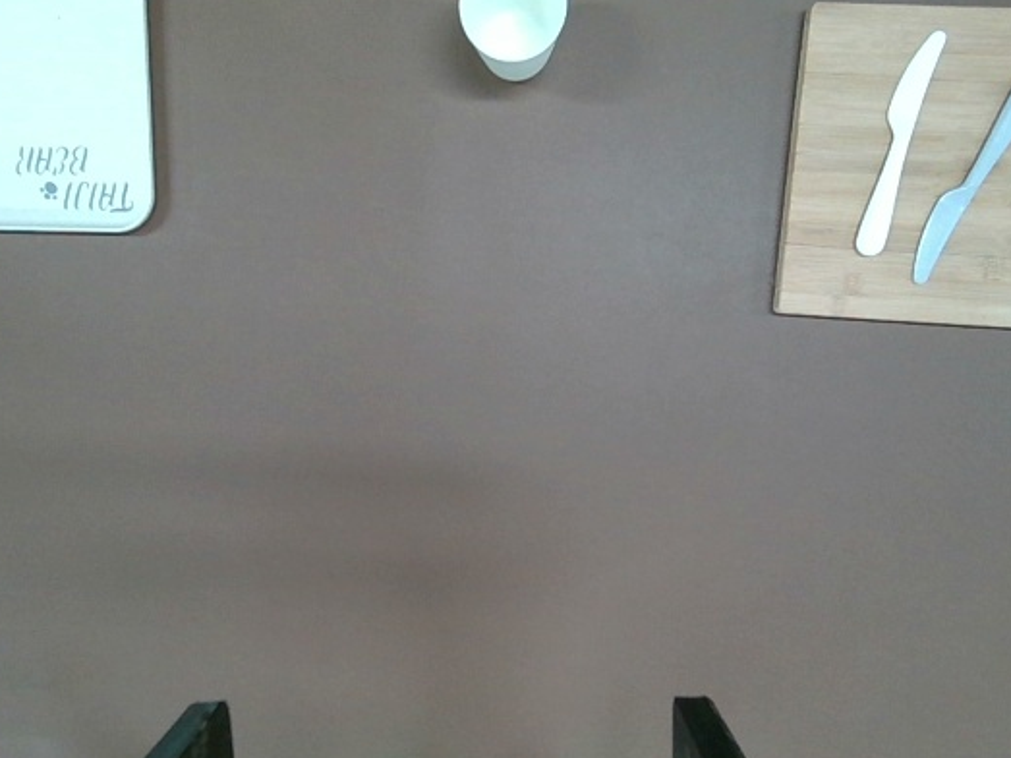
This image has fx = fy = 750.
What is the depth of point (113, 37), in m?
0.618
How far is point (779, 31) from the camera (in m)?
0.590
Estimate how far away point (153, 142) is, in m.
0.632
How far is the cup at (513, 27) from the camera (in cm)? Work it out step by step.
Physical size ≈ 7.0 cm
Edge pixels: (462, 27), (561, 27)
Size in pixels = 561 - 462 = 99 px
Depth = focal length × physical size / size in pixels = 750 × 7.0 / 99 = 53.0 cm
